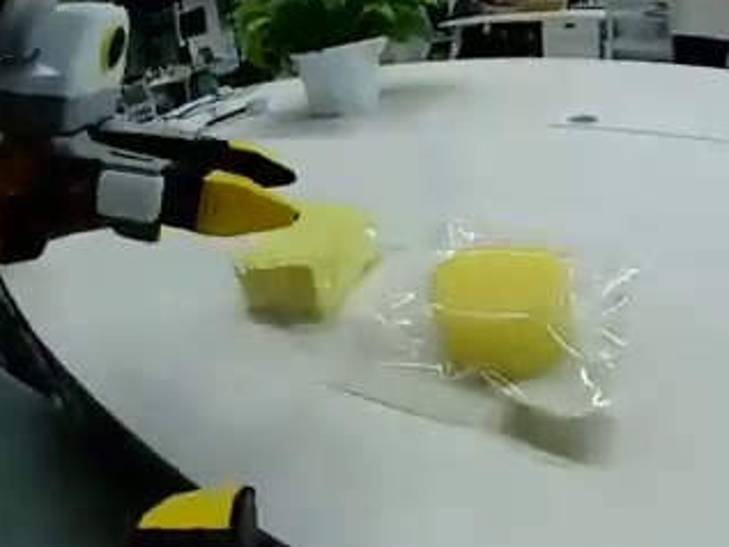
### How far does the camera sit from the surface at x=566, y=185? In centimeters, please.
It's about 41.8 centimeters away.

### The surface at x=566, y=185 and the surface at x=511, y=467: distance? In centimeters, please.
Approximately 30.7 centimeters.

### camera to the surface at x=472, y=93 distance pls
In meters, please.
The depth is 0.807 meters.

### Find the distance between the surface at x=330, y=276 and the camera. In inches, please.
The depth is 12.9 inches.

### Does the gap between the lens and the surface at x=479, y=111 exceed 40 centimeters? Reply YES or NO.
YES

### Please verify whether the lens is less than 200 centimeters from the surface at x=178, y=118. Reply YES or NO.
YES

